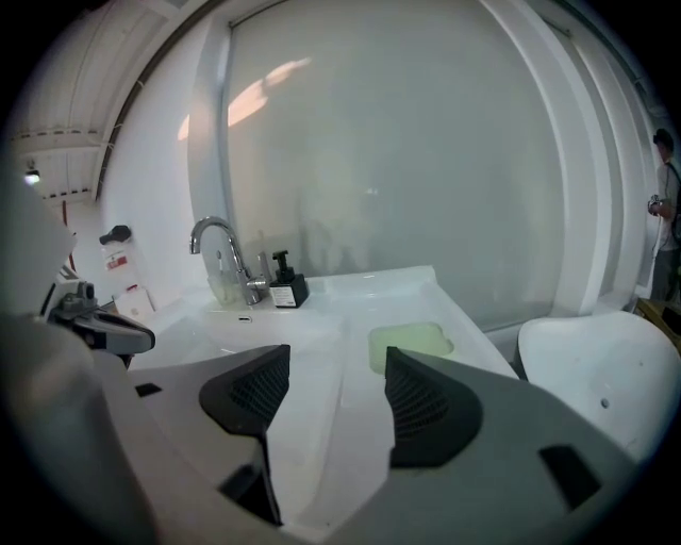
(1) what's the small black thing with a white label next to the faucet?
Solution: a pump bottle
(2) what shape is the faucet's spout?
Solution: curved, like a hook
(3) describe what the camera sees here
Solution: A wide-angle view over a white sink, with grey and black gripper jaws in the foreground. There's a chrome faucet, a black bottle and a flat pale green item around the sink, with a large frosted panel behind. A white chair is on the right, and a person stands at the far right edge.
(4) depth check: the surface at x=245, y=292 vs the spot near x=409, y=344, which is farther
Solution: The surface at x=245, y=292.
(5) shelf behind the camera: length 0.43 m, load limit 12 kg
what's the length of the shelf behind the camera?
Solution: The shelf is 0.43 m long.
